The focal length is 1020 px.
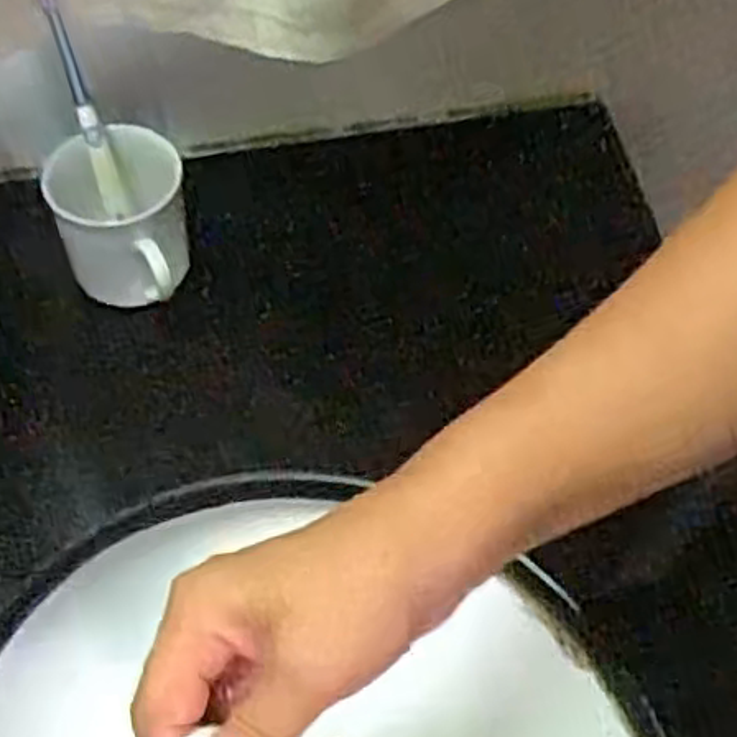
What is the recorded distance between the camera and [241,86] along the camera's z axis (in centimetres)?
69.4

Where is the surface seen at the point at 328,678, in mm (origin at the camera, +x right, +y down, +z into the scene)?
(-12, 94, 299)

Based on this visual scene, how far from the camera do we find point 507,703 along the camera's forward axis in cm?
60.0

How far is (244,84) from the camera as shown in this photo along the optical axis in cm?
69.3

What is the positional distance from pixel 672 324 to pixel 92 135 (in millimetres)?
366

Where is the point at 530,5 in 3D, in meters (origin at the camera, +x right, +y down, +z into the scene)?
(0.097, -0.220, 0.700)

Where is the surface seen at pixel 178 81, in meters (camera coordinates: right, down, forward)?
(-0.122, -0.177, 0.675)

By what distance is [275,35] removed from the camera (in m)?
0.55

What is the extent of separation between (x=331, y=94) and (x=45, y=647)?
16.09 inches

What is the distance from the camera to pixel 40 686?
618mm

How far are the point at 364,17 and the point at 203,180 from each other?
0.760 ft

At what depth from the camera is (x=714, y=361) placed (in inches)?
13.61

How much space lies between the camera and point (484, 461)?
0.33m

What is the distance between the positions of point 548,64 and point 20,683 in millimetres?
531

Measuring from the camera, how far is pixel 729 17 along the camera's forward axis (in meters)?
0.73

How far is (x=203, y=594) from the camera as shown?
31.1cm
